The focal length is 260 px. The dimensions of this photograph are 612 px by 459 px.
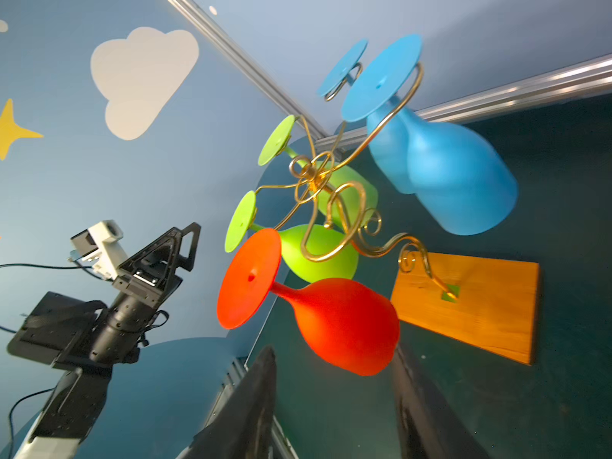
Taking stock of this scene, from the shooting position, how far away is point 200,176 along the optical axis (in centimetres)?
75.0

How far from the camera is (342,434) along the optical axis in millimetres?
467

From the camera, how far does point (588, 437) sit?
0.825 feet

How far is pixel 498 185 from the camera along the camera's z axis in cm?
22.4

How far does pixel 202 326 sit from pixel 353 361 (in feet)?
2.193

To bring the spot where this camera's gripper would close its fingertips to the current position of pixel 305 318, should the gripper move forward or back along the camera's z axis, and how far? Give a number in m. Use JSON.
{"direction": "forward", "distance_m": 0.143}

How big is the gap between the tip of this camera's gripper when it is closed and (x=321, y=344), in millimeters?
157

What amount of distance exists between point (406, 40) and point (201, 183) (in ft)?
2.227

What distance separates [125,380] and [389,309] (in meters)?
0.756

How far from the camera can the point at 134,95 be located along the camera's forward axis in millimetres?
655

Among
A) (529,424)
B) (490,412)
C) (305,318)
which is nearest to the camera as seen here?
(305,318)

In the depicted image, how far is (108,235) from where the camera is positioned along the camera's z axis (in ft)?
1.226

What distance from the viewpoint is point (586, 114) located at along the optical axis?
13.96 inches

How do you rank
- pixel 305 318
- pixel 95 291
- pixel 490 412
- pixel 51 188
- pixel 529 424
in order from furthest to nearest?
pixel 95 291 → pixel 51 188 → pixel 490 412 → pixel 529 424 → pixel 305 318

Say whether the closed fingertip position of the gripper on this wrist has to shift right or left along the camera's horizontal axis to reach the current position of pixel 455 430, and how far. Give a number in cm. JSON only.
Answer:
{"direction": "right", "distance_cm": 2.7}

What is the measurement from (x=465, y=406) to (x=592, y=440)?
0.398 feet

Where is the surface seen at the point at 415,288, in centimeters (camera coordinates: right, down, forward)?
(19.4, 9.6, 44.5)

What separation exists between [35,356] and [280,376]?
44.5cm

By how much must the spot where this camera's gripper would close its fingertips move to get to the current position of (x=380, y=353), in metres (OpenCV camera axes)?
(0.065, 0.068, 0.155)

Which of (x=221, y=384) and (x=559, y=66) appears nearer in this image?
(x=559, y=66)

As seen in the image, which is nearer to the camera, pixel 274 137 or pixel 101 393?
pixel 274 137

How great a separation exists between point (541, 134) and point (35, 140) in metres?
0.988

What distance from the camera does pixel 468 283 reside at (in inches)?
14.99

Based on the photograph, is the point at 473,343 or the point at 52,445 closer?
the point at 473,343

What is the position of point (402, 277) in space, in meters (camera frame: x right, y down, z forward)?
(0.184, 0.082, 0.476)

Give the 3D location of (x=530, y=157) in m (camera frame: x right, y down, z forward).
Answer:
(0.382, -0.114, 0.397)

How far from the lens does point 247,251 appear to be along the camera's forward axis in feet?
0.753
